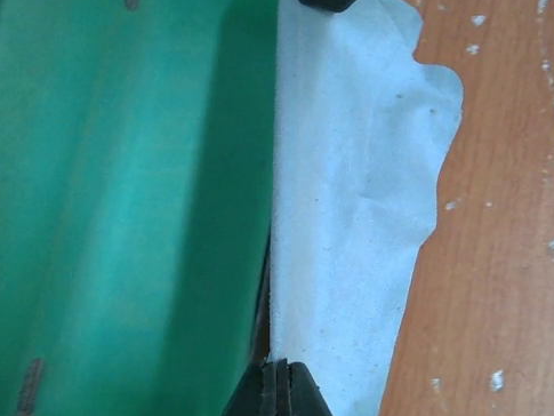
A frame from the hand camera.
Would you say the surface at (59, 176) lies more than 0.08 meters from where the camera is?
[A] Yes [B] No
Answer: A
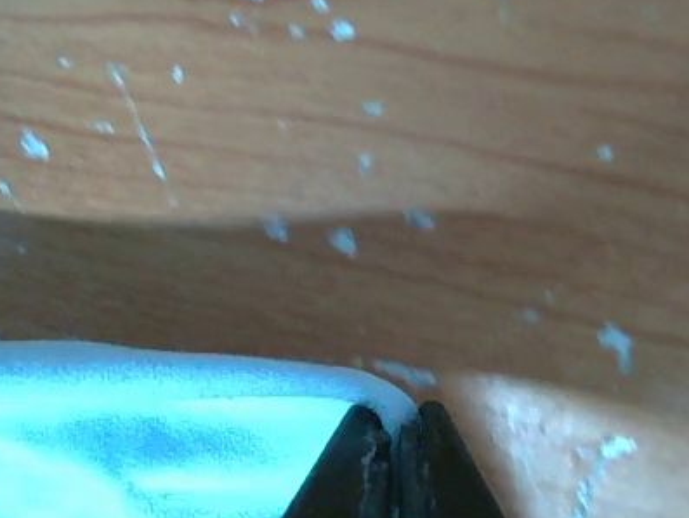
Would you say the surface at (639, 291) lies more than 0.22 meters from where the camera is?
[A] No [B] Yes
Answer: A
